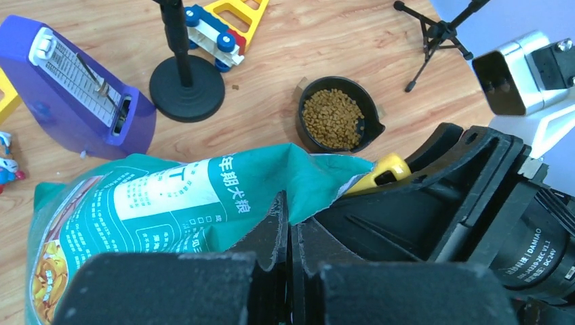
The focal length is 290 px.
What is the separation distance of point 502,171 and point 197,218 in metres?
0.162

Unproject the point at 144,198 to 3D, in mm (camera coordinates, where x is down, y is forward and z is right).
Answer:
(19, 172, -87)

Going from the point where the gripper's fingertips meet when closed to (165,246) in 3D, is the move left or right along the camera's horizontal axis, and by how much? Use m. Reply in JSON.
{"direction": "left", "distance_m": 0.078}

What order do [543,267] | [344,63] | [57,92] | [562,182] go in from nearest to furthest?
[543,267] < [57,92] < [344,63] < [562,182]

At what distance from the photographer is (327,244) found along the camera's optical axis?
0.084 m

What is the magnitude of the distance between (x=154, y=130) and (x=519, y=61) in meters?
0.422

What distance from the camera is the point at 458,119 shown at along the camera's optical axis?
0.562m

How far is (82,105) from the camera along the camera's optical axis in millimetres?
294

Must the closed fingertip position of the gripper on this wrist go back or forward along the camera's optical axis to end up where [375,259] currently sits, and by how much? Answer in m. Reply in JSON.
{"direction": "forward", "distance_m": 0.021}

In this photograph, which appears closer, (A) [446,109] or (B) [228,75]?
(B) [228,75]

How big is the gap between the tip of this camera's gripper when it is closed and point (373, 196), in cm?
4.8

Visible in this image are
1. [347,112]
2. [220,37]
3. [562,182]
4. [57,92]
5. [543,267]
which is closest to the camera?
[543,267]

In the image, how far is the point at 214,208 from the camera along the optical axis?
16.6 cm

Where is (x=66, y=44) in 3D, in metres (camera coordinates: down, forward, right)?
(-0.109, 0.260, -0.204)

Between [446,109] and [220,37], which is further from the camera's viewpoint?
[446,109]

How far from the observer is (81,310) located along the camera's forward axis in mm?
30

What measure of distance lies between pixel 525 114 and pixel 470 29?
0.584 meters

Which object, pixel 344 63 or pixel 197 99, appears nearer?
pixel 197 99

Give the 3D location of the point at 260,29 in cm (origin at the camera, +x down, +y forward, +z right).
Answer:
(-23.8, 51.0, -5.6)

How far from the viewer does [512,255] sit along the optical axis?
154 mm

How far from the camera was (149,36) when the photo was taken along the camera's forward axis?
1.511 ft

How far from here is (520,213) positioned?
14.2cm

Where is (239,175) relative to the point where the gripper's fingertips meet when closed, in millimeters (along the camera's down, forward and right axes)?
(-12, 5, -27)

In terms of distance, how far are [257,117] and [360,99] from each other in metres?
0.168

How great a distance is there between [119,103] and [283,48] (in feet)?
0.925

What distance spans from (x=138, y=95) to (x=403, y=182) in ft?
1.136

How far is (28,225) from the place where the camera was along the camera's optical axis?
36.3 cm
